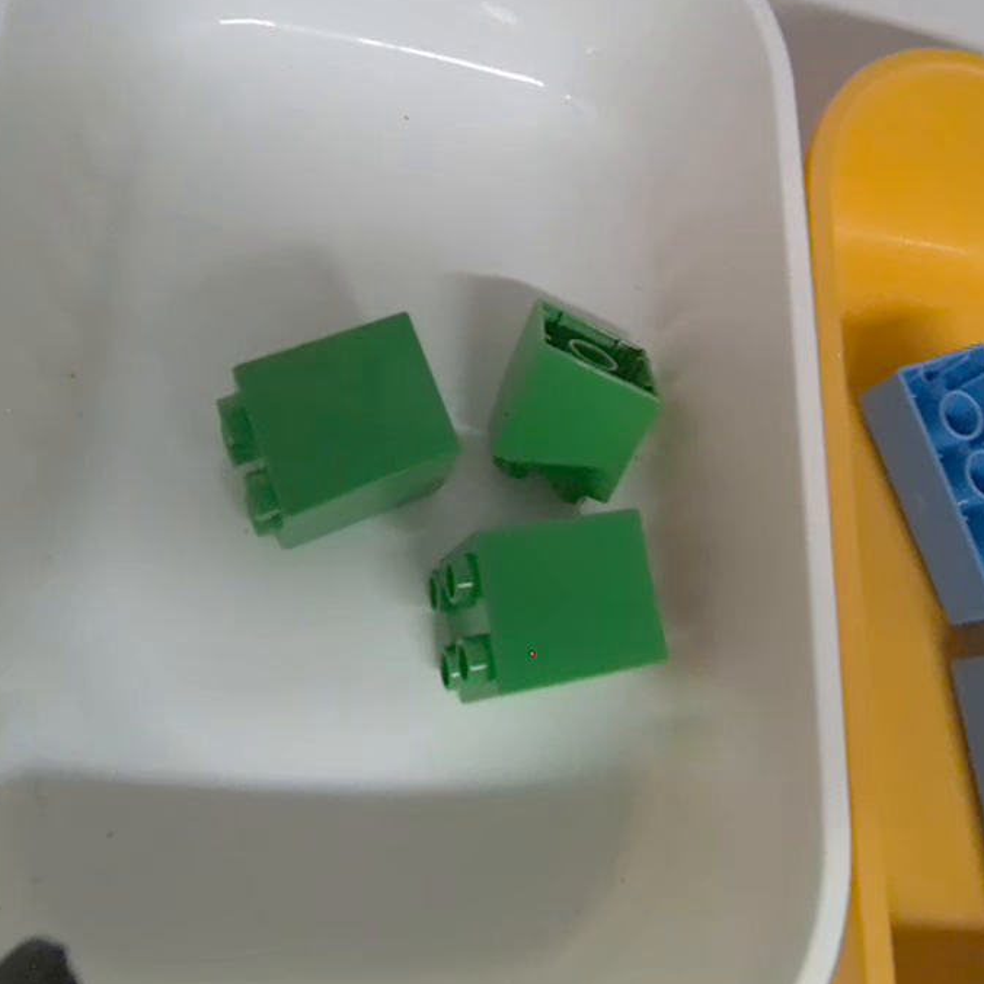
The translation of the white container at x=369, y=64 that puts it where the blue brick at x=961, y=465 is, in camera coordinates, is 0.16 metres to the right, 0.10 metres down and 0.00 metres back.
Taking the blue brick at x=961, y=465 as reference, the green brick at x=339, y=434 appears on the left side in the photo.
